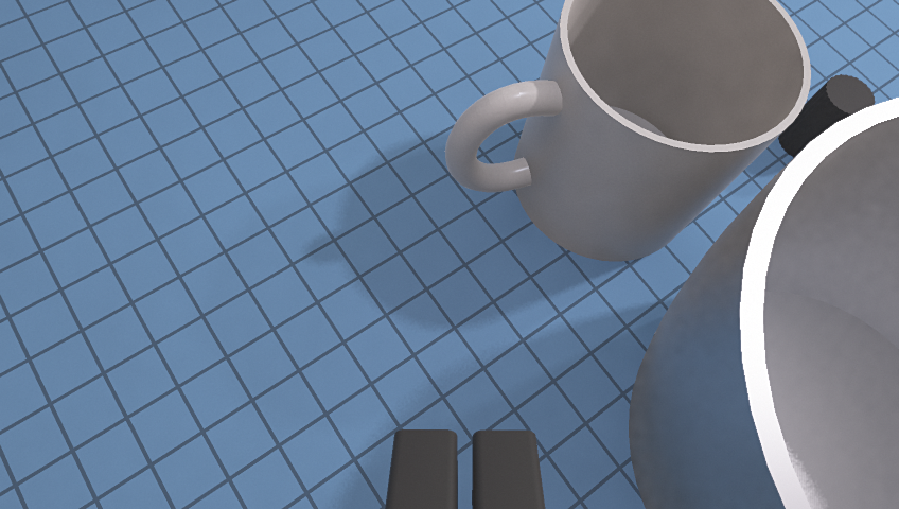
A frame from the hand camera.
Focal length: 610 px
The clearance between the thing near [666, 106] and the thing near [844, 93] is 1.7 inches.
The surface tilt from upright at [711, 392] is 3 degrees.
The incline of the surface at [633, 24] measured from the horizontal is 90 degrees.
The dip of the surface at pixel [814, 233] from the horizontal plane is 80 degrees.
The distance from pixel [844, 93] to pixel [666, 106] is 2.5 inches.
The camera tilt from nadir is 24 degrees.
